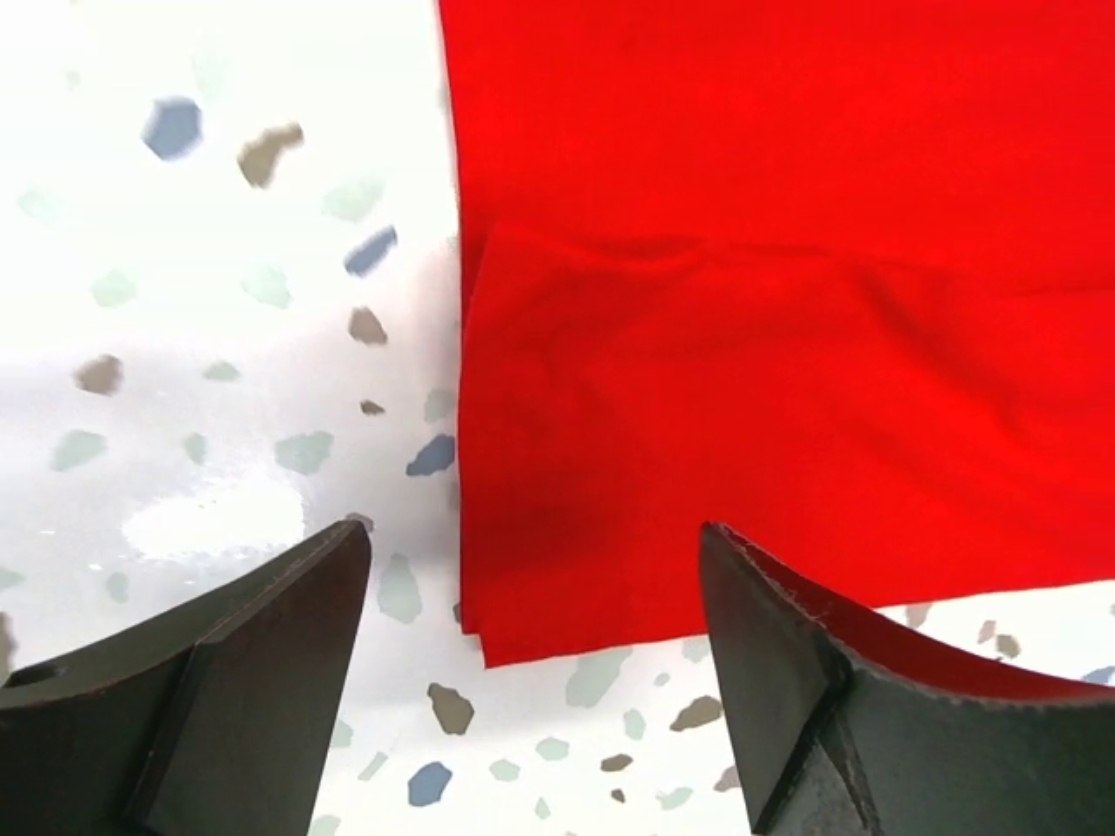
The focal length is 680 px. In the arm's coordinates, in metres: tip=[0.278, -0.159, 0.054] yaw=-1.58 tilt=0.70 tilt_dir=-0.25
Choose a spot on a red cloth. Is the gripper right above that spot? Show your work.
Red cloth: pixel (788, 253)
Where the gripper would land: (505, 482)
Gap right in the image ≈ 0.082 m
Gap up in the image ≈ 0.066 m
Image right, in the arm's axes = (cos(yaw), sin(yaw)) = (cos(-1.58), sin(-1.58)) = (-0.009, -1.000)
Image up, in the arm's axes = (-sin(yaw), cos(yaw)) = (1.000, -0.009)
Move = gap right * image right + gap up * image up = 0.082 * (-0.009, -1.000) + 0.066 * (1.000, -0.009) = (0.065, -0.083) m
Goal = tip + move = (0.278, -0.159) + (0.065, -0.083) = (0.343, -0.242) m
Length of the move = sqrt(0.065^2 + (-0.083)^2) = 0.105 m
Lined up (within 0.02 m)? 0.105 >= 0.02, so no
